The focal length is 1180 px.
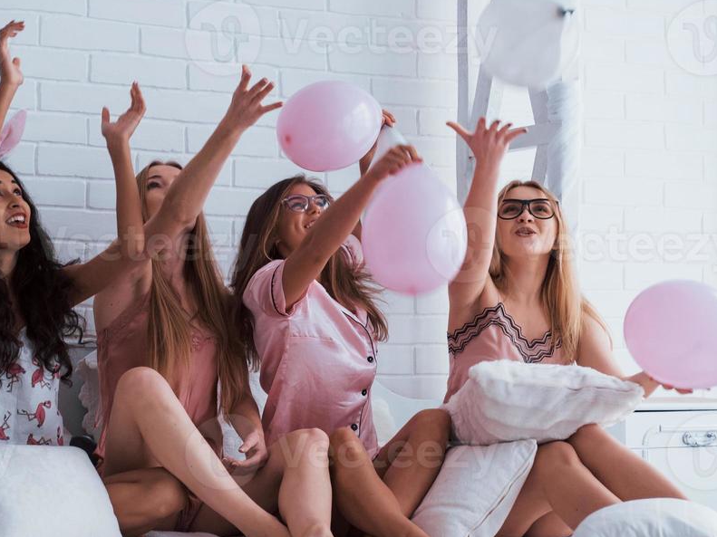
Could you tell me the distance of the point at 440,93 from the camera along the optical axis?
3292 mm

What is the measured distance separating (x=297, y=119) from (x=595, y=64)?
1.54m

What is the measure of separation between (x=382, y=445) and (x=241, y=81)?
1.00m

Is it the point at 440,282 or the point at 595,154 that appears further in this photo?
the point at 595,154

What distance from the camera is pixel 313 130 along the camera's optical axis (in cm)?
214

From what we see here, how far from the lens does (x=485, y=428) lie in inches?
87.0

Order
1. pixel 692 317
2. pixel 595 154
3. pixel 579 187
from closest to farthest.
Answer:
pixel 692 317 → pixel 579 187 → pixel 595 154

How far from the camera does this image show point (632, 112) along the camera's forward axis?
137 inches

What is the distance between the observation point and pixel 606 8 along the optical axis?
346 cm

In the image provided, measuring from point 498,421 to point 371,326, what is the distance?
559 mm

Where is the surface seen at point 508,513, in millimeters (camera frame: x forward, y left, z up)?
(2180, -273, -448)

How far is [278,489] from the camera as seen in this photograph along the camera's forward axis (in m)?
2.20

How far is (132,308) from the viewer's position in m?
2.48

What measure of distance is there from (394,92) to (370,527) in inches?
58.8

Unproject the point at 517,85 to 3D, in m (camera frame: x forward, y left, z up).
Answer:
(2.30, -0.30, 0.35)

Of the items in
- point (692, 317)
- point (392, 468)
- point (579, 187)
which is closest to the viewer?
point (692, 317)

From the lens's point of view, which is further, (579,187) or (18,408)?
(579,187)

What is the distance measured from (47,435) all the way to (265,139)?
3.50 ft

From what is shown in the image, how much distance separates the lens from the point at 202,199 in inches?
90.8

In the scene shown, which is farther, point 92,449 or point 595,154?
point 595,154

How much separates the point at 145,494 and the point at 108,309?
1.76ft

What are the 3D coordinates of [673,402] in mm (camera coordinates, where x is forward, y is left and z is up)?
(2935, -766, -328)

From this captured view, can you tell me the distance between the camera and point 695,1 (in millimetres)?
3553
